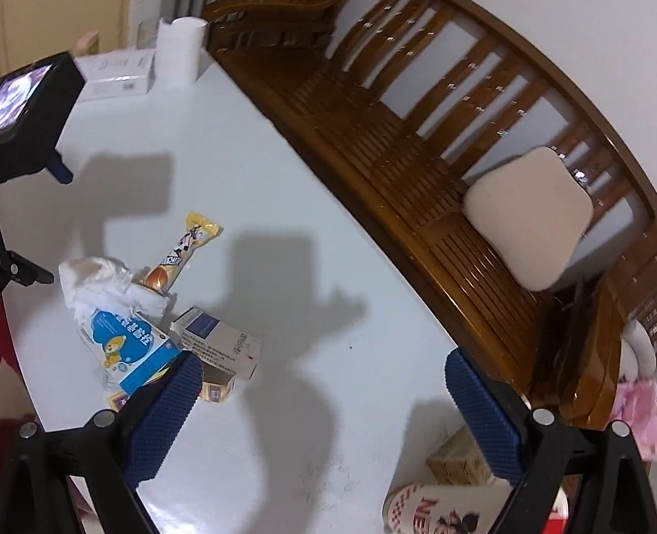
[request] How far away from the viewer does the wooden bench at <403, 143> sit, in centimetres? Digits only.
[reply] 105
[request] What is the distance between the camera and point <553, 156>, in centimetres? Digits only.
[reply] 79
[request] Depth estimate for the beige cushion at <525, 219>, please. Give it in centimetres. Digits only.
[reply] 83
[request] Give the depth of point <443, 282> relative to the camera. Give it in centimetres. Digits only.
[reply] 77
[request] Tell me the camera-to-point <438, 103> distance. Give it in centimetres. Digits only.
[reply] 101
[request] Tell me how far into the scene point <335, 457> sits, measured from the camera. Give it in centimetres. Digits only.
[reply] 29
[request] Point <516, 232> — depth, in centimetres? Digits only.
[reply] 85
